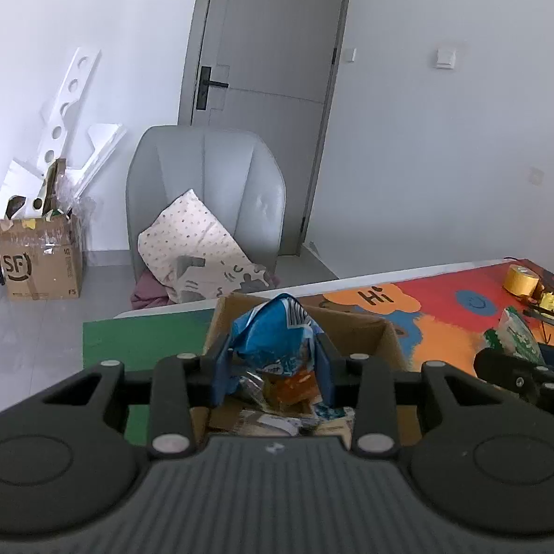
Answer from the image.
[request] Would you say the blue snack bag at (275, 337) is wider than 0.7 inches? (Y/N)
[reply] Y
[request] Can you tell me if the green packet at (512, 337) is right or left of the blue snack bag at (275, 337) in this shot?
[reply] right
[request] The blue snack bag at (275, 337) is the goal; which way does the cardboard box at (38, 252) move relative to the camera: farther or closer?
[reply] closer
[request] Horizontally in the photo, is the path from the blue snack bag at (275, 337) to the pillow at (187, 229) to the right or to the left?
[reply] left
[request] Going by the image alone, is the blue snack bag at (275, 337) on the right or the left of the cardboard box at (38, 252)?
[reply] right
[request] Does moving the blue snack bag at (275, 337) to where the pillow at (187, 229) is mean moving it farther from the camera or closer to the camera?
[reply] farther
